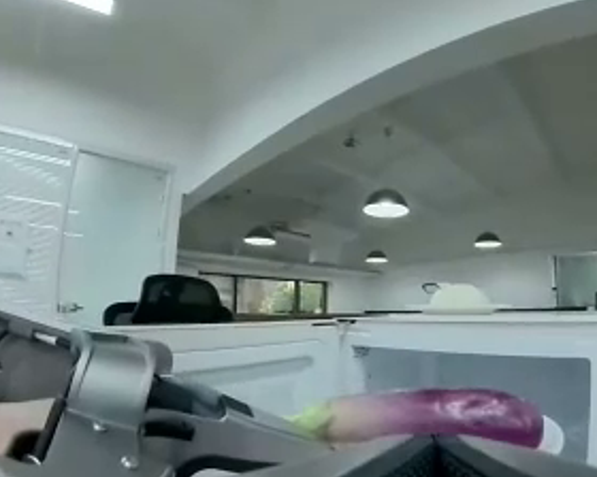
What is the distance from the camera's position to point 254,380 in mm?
338

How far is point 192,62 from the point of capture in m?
2.998

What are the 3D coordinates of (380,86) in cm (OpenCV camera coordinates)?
(37.0, -79.8, 159.4)

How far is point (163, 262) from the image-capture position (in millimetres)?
3263

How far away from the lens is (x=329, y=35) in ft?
6.357

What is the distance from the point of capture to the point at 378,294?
16.800ft

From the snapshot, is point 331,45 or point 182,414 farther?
point 331,45

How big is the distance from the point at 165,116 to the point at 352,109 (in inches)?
87.84

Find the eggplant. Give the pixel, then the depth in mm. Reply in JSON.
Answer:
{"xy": [421, 420], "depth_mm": 146}

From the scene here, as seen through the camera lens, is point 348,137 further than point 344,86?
Yes

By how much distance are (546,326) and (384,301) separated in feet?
16.631

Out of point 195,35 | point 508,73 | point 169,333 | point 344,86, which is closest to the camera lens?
point 169,333

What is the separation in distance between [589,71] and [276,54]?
8.307ft

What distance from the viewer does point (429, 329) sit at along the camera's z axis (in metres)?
0.307

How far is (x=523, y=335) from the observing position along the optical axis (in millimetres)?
226

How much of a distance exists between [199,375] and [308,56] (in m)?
2.206

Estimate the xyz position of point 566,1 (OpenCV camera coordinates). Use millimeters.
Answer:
(866, -968, 795)

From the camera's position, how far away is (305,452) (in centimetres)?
14.1
